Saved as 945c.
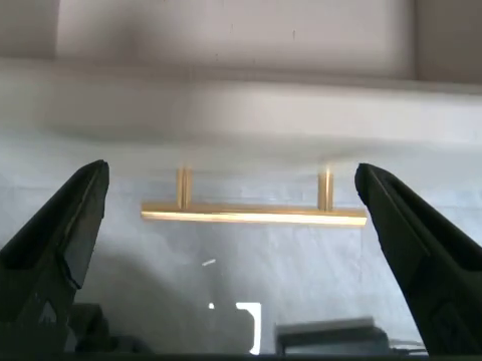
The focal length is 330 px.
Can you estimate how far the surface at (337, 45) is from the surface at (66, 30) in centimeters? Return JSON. {"answer_cm": 24.4}
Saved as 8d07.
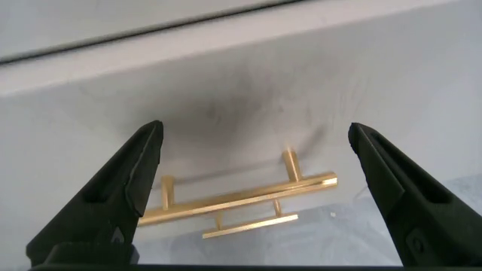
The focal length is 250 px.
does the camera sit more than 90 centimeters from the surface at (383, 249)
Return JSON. {"answer": false}
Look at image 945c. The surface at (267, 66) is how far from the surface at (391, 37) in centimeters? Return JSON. {"answer_cm": 12.1}
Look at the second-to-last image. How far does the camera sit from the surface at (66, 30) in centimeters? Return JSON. {"answer_cm": 27.2}
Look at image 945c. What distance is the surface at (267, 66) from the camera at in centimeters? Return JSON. {"answer_cm": 30.1}
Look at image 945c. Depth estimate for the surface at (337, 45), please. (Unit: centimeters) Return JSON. {"answer_cm": 30.9}
